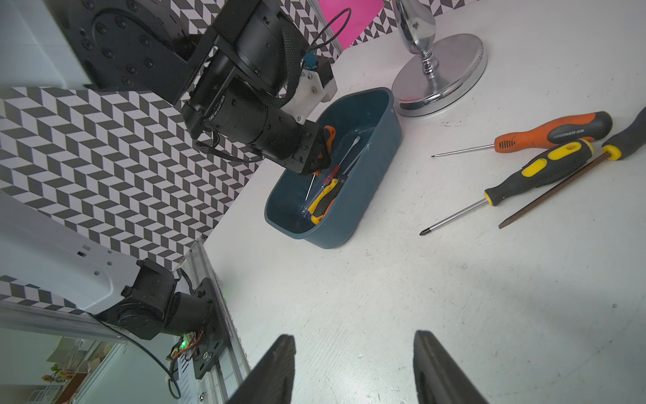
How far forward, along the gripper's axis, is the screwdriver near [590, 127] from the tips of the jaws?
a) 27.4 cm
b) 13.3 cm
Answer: b) 13.3 cm
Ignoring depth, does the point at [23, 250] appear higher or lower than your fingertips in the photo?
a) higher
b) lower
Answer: a) higher
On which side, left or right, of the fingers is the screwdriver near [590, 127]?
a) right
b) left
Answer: a) right
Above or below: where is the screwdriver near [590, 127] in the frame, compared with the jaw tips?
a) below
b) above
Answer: b) above
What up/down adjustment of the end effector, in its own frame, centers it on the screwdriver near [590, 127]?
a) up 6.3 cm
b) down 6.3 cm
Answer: a) up 6.3 cm
